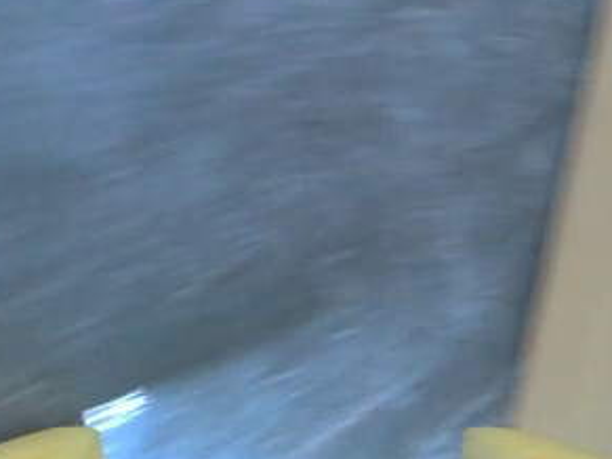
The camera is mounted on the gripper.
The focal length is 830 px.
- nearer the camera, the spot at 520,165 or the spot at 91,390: spot at 91,390
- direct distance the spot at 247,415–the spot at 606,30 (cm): 8
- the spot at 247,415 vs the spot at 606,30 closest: spot at 247,415
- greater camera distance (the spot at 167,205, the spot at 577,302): spot at 577,302
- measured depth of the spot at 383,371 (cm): 12
